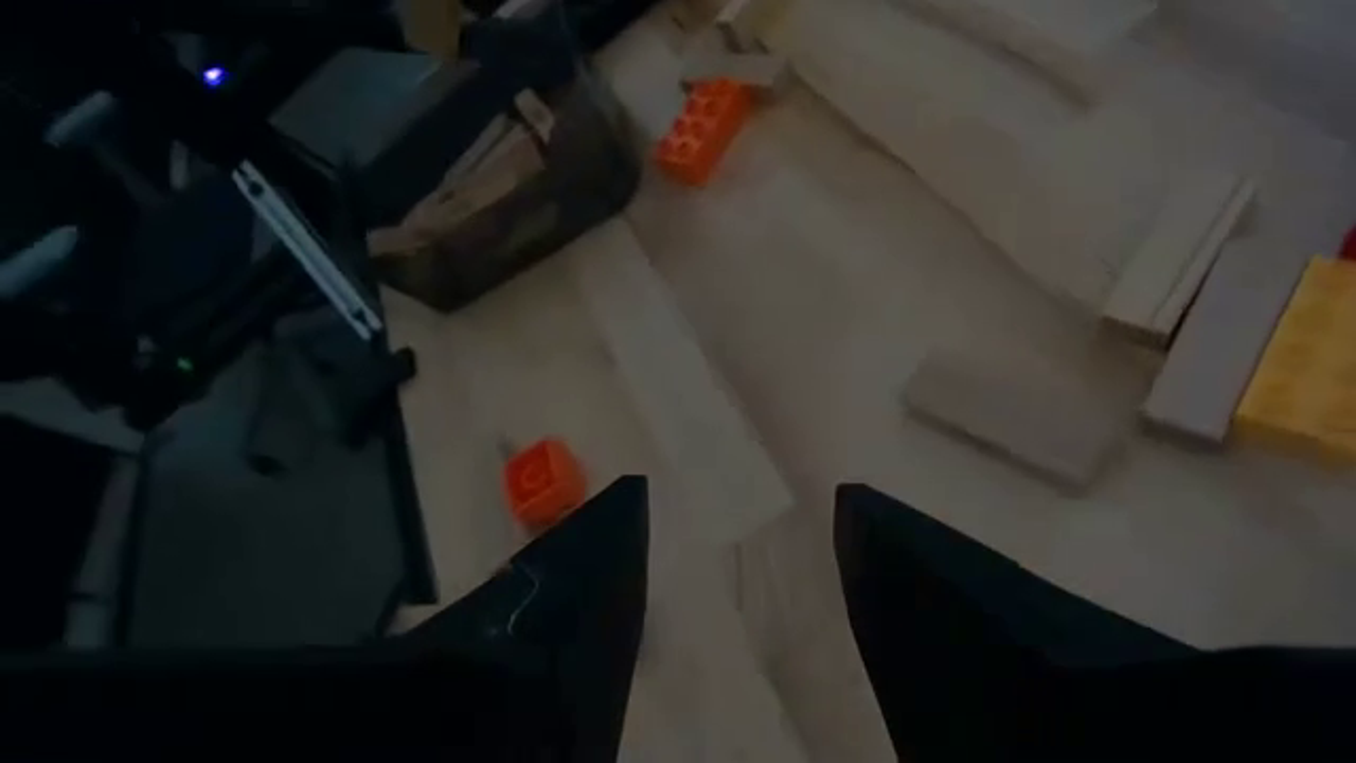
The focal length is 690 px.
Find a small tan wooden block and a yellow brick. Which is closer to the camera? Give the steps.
Small tan wooden block: at (1028, 416), depth ~ 25.7 cm
Yellow brick: at (1297, 410), depth ~ 21.5 cm
Depths: 21.5 < 25.7
Closer: yellow brick
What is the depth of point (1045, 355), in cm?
27.8
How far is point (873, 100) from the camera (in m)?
0.38
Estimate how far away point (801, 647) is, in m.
0.27
